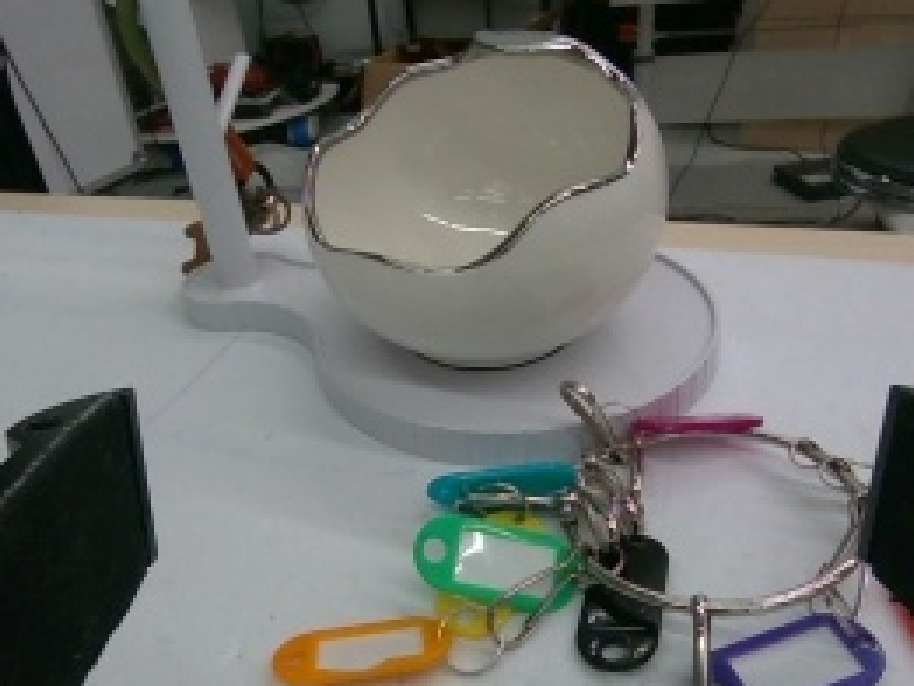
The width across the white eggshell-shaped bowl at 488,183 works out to 12.5 centimeters.
